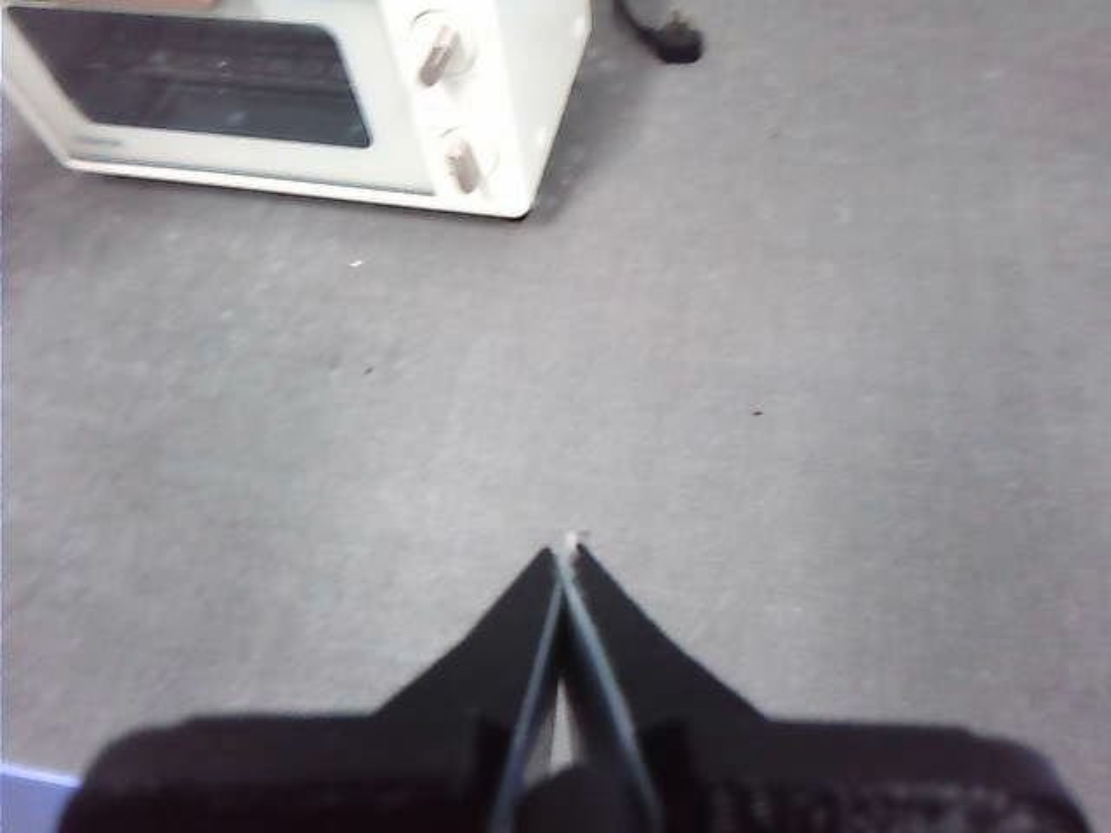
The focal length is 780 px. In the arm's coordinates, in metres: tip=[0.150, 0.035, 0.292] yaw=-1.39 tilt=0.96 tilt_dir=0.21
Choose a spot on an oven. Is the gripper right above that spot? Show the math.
Oven: pixel (504, 122)
Where the gripper would land: (591, 805)
Offset right in the picture ≈ -0.045 m
Offset up in the picture ≈ 0.348 m
Picture right, in the arm's axes = (cos(yaw), sin(yaw)) = (cos(-1.39), sin(-1.39)) = (0.180, -0.984)
Picture up, in the arm's axes = (-sin(yaw), cos(yaw)) = (0.984, 0.180)
Move = offset right × picture right + offset up × picture up = -0.045 × (0.180, -0.984) + 0.348 × (0.984, 0.180) = (0.334, 0.107) m
New position = tip + move = (0.150, 0.035) + (0.334, 0.107) = (0.484, 0.142) m
Length of the move = √(0.334² + 0.107²) = 0.351 m
Lined up (within 0.02 m)? 0.351 ≥ 0.02, so no
